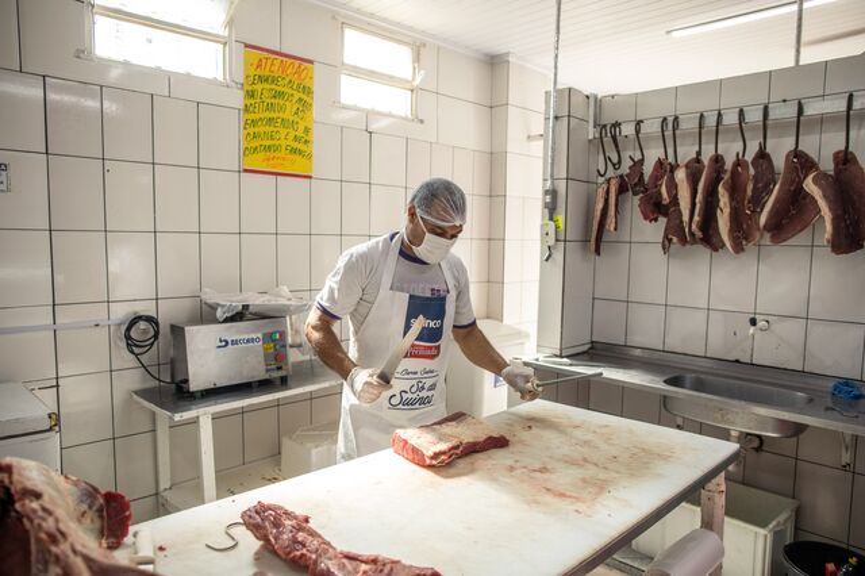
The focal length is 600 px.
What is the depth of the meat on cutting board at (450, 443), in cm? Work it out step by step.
Edges: (397, 454), (492, 427)
True size ≈ 32.4 cm
Size in pixels = √((492 − 397)² + (454 − 427)²) = 99 px
Distance from the camera = focal length × true size ÷ size in pixels = 600 × 32.4 ÷ 99 = 196.4 cm
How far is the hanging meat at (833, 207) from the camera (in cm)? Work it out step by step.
Edges: (815, 170), (849, 253)
True size ≈ 41.5 cm
Size in pixels = √((849 − 815)² + (253 − 170)²) = 90 px
Distance from the camera = focal length × true size ÷ size in pixels = 600 × 41.5 ÷ 90 = 276.7 cm
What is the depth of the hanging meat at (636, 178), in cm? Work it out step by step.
Edges: (634, 158), (634, 195)
True size ≈ 21.6 cm
Size in pixels = 195 − 158 = 37 px
Distance from the camera = focal length × true size ÷ size in pixels = 600 × 21.6 ÷ 37 = 350.3 cm
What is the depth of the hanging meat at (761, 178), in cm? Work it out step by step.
Edges: (762, 142), (754, 214)
True size ≈ 37.0 cm
Size in pixels = √((762 − 754)² + (214 − 142)²) = 72 px
Distance from the camera = focal length × true size ÷ size in pixels = 600 × 37.0 ÷ 72 = 308.3 cm
